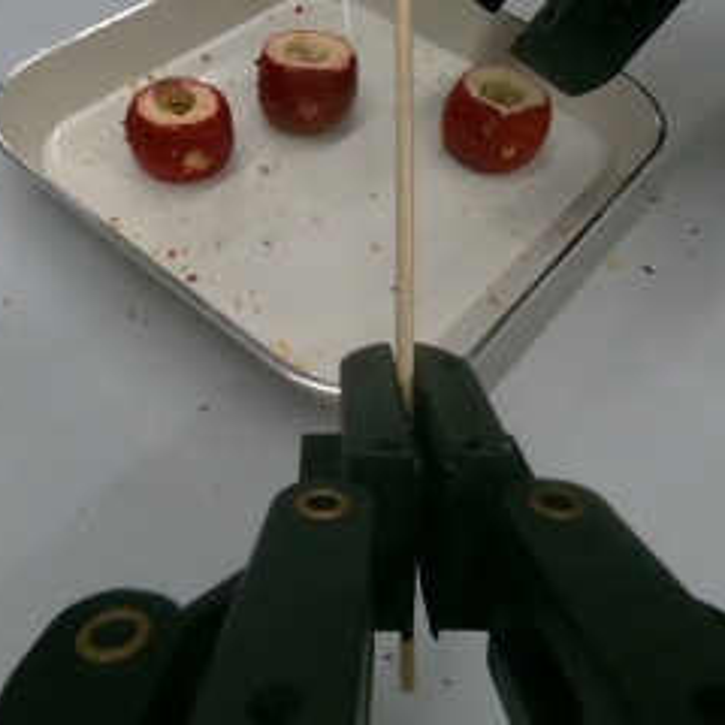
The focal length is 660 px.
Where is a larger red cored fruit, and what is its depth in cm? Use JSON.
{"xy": [309, 55], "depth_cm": 19.3}
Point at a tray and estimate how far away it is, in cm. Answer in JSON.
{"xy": [264, 240], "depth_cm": 17.4}
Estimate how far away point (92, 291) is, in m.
0.165
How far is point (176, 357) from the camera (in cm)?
15.6
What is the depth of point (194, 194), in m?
0.181
